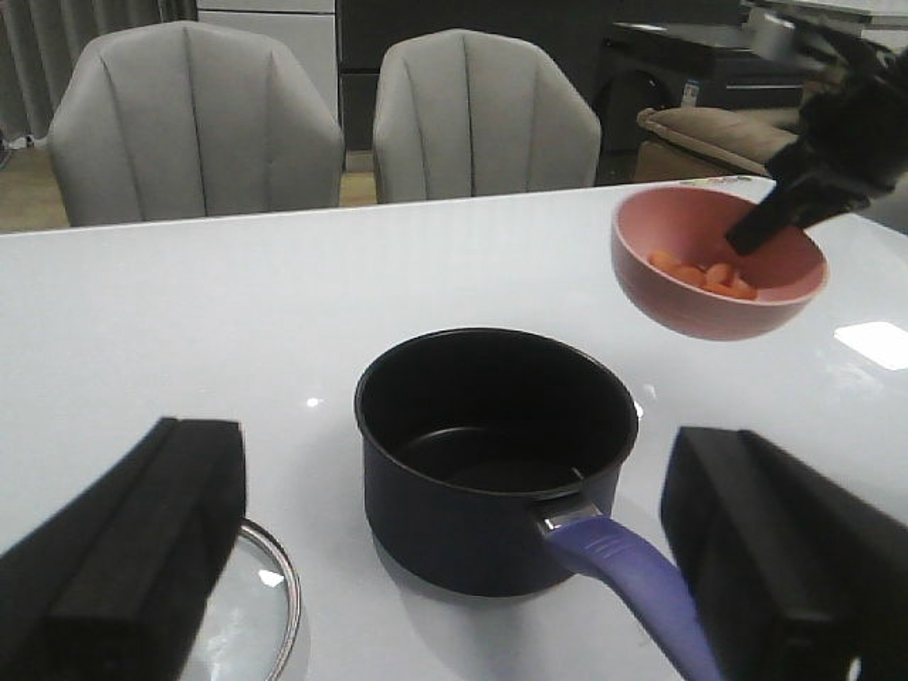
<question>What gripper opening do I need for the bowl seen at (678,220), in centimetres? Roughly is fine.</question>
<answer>12</answer>
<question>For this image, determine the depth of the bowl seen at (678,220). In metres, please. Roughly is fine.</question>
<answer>0.48</answer>
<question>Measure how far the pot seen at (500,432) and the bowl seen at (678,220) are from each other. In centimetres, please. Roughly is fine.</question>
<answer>20</answer>
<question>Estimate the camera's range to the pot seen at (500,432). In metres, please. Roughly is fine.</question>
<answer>0.51</answer>
